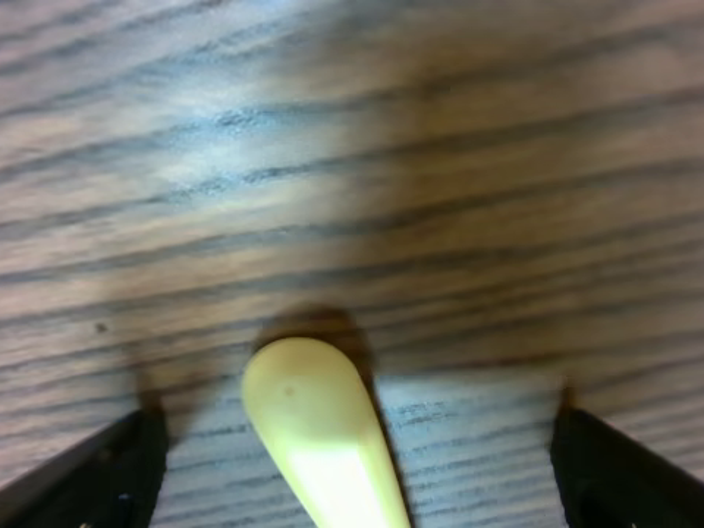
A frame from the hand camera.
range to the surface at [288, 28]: 69 millimeters.
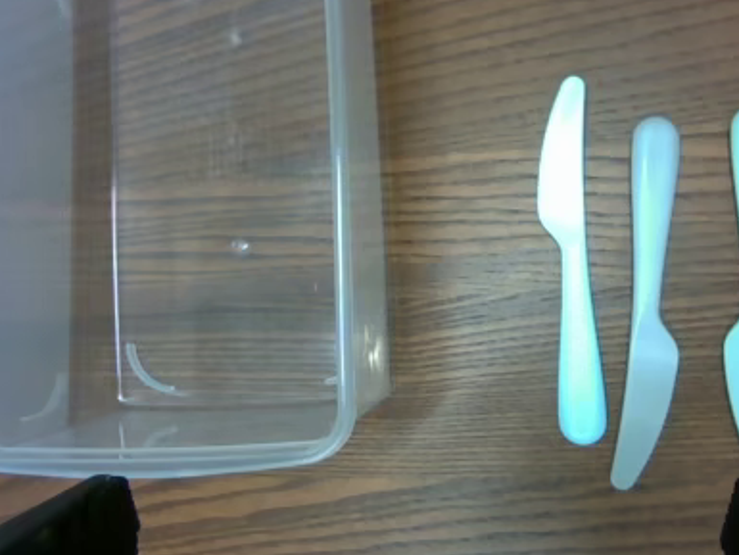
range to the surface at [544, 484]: 292 millimeters.
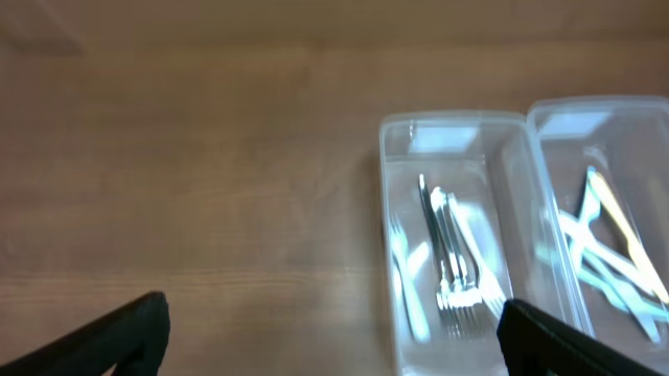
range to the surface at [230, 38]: 548 millimeters.
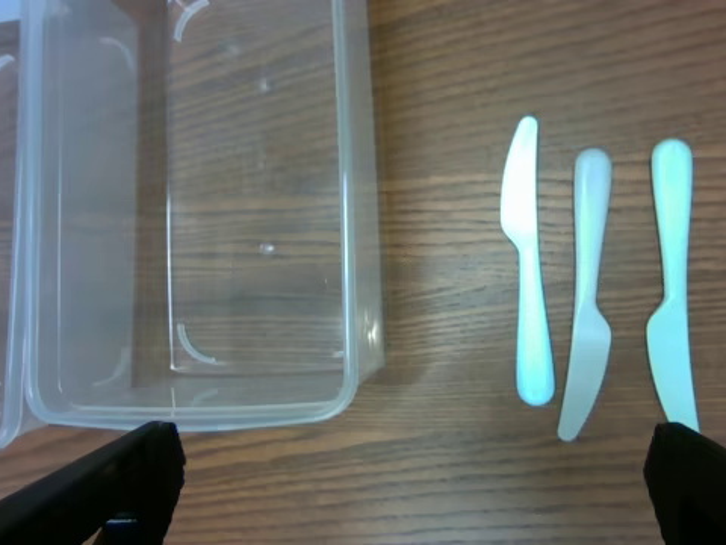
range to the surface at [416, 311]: 316 millimeters.
